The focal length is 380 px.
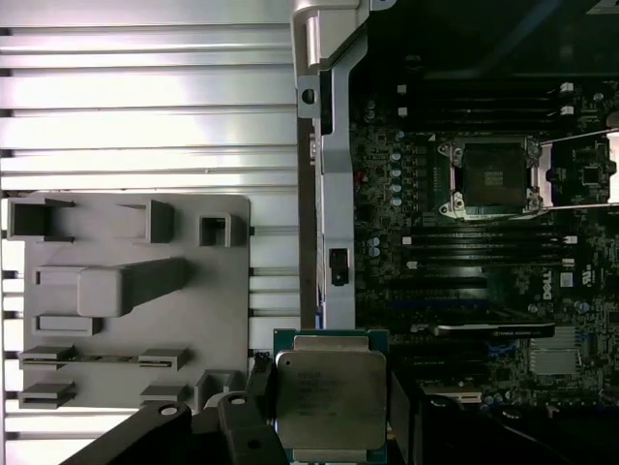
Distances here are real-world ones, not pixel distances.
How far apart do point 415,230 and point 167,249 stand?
23.4cm

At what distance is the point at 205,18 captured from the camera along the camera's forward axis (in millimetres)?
371

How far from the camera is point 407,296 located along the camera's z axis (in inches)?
13.87

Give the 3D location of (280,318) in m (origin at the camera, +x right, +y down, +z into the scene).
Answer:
(-0.027, 0.076, 0.372)

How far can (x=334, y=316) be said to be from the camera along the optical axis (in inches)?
8.01

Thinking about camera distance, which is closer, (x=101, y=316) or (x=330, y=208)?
(x=330, y=208)

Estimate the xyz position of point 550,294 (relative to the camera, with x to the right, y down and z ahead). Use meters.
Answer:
(0.226, 0.051, 0.353)

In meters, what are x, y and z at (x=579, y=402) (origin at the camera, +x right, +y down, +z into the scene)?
(0.253, 0.151, 0.353)

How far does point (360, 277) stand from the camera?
1.162ft

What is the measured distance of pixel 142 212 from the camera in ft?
1.198

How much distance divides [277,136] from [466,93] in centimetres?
18.0

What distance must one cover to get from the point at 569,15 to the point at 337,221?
212 millimetres

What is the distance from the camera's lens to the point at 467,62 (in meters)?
0.320

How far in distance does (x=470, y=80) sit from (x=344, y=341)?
30.3cm

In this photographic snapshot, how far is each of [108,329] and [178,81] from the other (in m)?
0.250

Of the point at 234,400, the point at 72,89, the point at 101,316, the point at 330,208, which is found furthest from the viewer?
the point at 72,89

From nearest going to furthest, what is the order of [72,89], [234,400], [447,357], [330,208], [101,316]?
1. [234,400]
2. [330,208]
3. [101,316]
4. [447,357]
5. [72,89]

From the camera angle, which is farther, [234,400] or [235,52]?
[235,52]

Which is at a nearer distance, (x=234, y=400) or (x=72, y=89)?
(x=234, y=400)

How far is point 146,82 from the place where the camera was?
37.2 centimetres

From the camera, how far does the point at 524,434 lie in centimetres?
9.5

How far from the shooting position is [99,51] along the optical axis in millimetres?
373

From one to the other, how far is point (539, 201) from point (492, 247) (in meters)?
0.057
